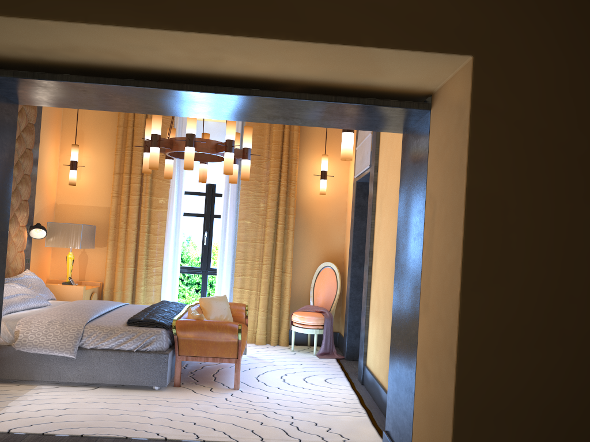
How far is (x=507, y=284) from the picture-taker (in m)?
2.18

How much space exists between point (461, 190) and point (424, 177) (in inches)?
21.8

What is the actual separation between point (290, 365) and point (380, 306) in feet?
5.04

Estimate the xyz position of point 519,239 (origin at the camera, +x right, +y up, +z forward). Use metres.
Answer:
(0.96, -0.03, 2.19)

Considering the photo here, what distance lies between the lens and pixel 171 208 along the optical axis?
22.0ft

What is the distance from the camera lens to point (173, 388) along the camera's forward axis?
450cm

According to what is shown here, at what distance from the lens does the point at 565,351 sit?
86.0 inches

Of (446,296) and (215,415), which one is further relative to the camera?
(215,415)

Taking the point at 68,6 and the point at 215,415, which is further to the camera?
the point at 215,415

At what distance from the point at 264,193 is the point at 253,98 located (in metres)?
4.08

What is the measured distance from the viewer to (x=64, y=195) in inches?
268

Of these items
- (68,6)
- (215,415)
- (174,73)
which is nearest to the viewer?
(68,6)

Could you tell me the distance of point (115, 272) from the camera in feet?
21.7

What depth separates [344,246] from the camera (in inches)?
275

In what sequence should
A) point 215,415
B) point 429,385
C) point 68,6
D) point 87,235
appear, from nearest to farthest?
point 68,6
point 429,385
point 215,415
point 87,235

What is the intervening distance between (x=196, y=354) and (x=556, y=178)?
3.37m

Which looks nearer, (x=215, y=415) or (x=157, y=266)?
(x=215, y=415)

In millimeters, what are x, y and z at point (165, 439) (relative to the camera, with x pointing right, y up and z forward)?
(-857, -1375, 3369)

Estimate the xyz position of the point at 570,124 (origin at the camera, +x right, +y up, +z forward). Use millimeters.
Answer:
(1192, 464, 2209)

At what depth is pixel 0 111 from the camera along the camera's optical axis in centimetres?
300

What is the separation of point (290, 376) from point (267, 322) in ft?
5.40

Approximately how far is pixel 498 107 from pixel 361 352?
3451 mm

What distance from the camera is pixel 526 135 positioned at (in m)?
2.20
